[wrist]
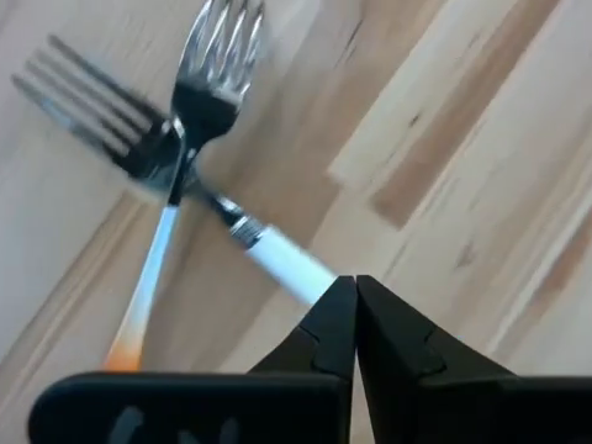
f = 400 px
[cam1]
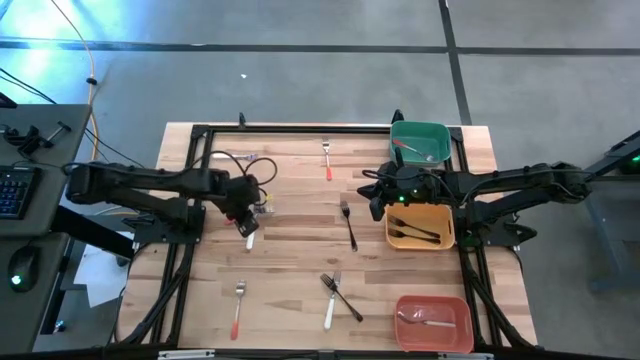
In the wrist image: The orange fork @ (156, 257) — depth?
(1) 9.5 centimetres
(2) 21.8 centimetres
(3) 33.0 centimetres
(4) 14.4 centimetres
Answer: (4) 14.4 centimetres
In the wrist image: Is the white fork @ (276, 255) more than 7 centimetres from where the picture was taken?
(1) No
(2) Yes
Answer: (2) Yes
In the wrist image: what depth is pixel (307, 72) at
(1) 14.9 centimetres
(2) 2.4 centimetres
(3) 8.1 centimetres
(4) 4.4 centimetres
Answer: (1) 14.9 centimetres
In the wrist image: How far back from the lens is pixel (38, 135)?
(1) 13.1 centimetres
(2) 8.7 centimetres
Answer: (1) 13.1 centimetres
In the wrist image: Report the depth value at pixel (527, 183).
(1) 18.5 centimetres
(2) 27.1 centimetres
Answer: (1) 18.5 centimetres
